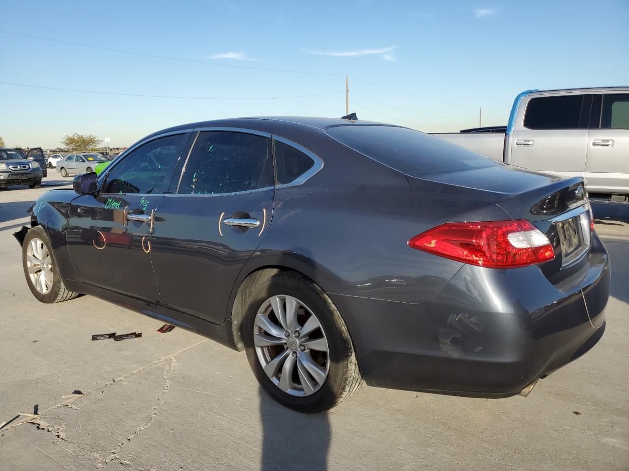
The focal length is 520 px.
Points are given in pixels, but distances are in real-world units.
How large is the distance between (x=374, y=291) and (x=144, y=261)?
187cm

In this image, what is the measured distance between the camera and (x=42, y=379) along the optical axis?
11.1ft

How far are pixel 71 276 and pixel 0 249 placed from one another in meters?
4.42

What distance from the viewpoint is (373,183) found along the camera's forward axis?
261 centimetres

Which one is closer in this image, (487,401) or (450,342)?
(450,342)

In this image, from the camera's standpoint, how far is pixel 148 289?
12.0ft

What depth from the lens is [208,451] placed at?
257 centimetres

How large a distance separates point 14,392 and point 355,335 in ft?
7.21

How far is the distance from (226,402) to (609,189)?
711 cm

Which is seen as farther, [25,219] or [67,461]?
[25,219]

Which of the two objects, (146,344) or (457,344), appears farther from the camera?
(146,344)

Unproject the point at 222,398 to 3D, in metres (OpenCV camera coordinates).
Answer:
(-0.54, 0.96, 3.07)

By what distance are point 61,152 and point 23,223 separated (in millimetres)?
57578

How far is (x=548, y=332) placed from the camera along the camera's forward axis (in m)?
2.28

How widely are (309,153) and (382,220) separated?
69 cm

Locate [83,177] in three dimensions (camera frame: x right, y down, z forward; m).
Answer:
(-1.87, -0.47, 4.25)

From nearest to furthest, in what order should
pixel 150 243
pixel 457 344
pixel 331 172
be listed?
pixel 457 344 → pixel 331 172 → pixel 150 243

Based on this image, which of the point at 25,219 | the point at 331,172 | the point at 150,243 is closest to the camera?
the point at 331,172

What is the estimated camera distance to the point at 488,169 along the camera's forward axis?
3.00 meters

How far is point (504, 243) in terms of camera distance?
2.23 meters

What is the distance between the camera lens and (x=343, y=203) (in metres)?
2.63

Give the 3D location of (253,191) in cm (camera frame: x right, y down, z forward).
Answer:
(-36, -26, 306)

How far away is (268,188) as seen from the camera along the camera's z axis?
300 centimetres
